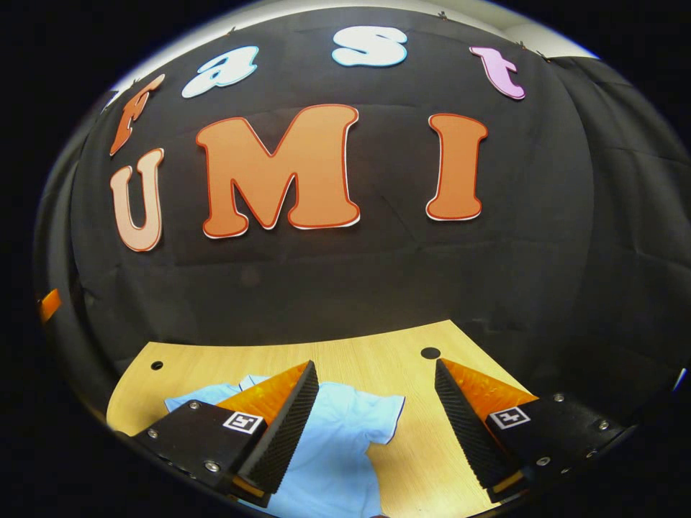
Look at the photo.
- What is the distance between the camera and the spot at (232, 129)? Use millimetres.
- 390 millimetres.
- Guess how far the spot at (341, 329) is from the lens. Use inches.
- Roughly 24.0 inches.
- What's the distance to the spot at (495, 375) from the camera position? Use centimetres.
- Around 36.6 centimetres.
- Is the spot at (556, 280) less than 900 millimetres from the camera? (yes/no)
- Yes
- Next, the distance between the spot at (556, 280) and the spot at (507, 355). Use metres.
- My estimate is 0.329 metres.
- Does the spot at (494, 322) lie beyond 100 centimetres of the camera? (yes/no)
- No
